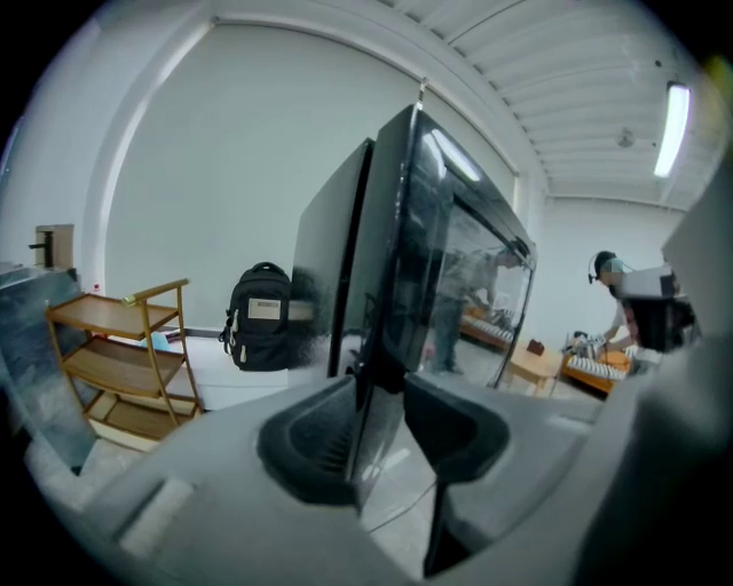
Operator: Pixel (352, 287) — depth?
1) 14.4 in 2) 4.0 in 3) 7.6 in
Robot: 2)
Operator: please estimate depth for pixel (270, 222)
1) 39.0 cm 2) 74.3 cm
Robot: 2)
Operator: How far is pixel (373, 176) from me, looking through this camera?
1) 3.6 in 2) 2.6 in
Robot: 1)
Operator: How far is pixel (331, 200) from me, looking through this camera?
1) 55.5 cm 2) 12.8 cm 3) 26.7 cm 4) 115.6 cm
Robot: 2)
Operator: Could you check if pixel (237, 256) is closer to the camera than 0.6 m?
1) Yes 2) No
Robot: 2)
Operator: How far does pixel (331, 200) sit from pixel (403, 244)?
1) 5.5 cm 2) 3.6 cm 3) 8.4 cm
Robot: 3)
